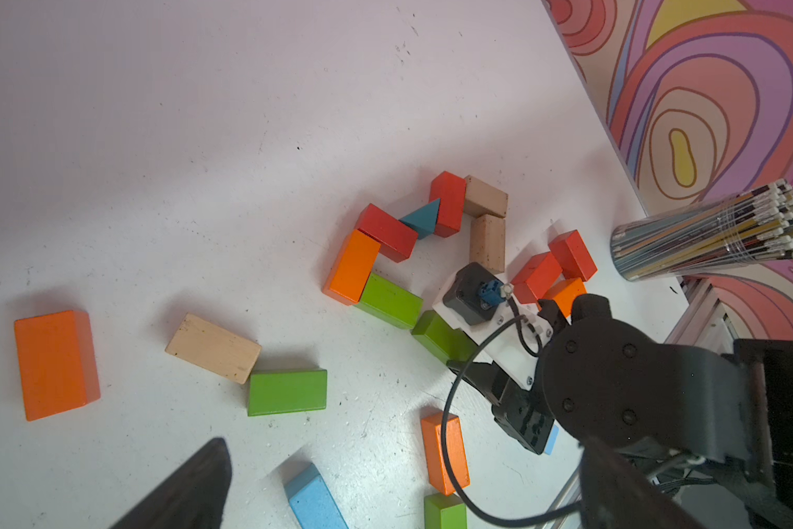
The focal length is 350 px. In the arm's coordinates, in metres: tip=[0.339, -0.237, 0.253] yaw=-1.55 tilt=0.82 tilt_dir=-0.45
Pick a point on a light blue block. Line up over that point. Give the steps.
Light blue block: pixel (311, 503)
Where the gripper would land: (284, 389)
Error right in the image ≈ 0.026 m
Error up in the image ≈ -0.080 m
Image right, in the arm's axes = (cos(yaw), sin(yaw)) = (cos(-1.55), sin(-1.55)) = (0.021, -1.000)
Image up, in the arm's axes = (-sin(yaw), cos(yaw)) = (1.000, 0.021)
Move = error right · image right + error up · image up = 0.026 · (0.021, -1.000) + (-0.080) · (1.000, 0.021) = (-0.079, -0.028) m
Goal = tip + move = (0.339, -0.237) + (-0.079, -0.028) = (0.260, -0.265) m
Distance to move = √((-0.079)² + (-0.028)²) = 0.084 m
Already lined up (within 0.02 m)? 0.084 ≥ 0.02, so no
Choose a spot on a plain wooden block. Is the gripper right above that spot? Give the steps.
Plain wooden block: pixel (204, 344)
Where the gripper would land: (284, 389)
Error right in the image ≈ -0.059 m
Error up in the image ≈ 0.033 m
Image right, in the arm's axes = (cos(yaw), sin(yaw)) = (cos(-1.55), sin(-1.55)) = (0.021, -1.000)
Image up, in the arm's axes = (-sin(yaw), cos(yaw)) = (1.000, 0.021)
Move = error right · image right + error up · image up = -0.059 · (0.021, -1.000) + 0.033 · (1.000, 0.021) = (0.032, 0.060) m
Goal = tip + move = (0.339, -0.237) + (0.032, 0.060) = (0.371, -0.177) m
Distance to move = √(0.032² + 0.060²) = 0.068 m
Lined up (within 0.02 m)? 0.068 ≥ 0.02, so no
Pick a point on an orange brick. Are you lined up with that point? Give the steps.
Orange brick: pixel (58, 365)
Where the gripper would land: (284, 389)
Error right in the image ≈ -0.141 m
Error up in the image ≈ 0.020 m
Image right, in the arm's axes = (cos(yaw), sin(yaw)) = (cos(-1.55), sin(-1.55)) = (0.021, -1.000)
Image up, in the arm's axes = (-sin(yaw), cos(yaw)) = (1.000, 0.021)
Move = error right · image right + error up · image up = -0.141 · (0.021, -1.000) + 0.020 · (1.000, 0.021) = (0.017, 0.141) m
Goal = tip + move = (0.339, -0.237) + (0.017, 0.141) = (0.356, -0.096) m
Distance to move = √(0.017² + 0.141²) = 0.142 m
Lined up (within 0.02 m)? 0.142 ≥ 0.02, so no
